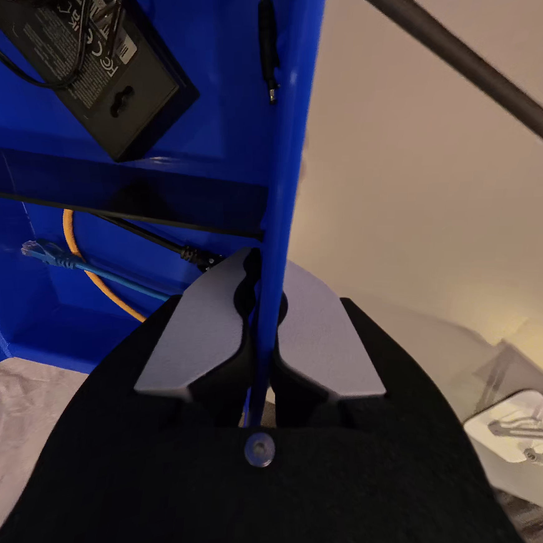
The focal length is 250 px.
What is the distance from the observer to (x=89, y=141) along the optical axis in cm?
14.7

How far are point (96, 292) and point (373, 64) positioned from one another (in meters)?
0.369

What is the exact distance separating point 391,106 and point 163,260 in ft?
1.027

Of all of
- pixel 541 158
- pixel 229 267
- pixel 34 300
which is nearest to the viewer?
pixel 229 267

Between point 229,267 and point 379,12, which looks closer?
point 229,267

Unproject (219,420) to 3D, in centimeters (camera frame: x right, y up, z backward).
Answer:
(-2.0, -5.5, -9.2)

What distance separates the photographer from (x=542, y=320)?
44.2cm

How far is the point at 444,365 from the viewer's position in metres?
0.476

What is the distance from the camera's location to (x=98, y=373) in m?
0.063

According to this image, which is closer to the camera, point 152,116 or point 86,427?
point 86,427

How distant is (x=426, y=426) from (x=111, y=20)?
0.588ft

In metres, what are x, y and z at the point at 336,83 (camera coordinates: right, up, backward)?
(0.074, 0.215, -0.294)

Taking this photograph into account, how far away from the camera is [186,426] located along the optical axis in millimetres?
54

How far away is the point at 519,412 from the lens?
569 mm

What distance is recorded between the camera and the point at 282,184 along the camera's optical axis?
6.1 centimetres

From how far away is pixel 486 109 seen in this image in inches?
12.08

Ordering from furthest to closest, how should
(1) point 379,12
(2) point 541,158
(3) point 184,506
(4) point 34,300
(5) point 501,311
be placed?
1. (5) point 501,311
2. (2) point 541,158
3. (1) point 379,12
4. (4) point 34,300
5. (3) point 184,506

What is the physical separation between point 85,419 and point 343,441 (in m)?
0.056

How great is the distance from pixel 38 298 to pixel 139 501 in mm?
237

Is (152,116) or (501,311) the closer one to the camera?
(152,116)

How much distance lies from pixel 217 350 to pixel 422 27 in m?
0.386

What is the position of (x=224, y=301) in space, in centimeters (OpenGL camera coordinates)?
(-1.7, -1.1, -9.0)

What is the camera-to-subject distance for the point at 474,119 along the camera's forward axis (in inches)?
12.25
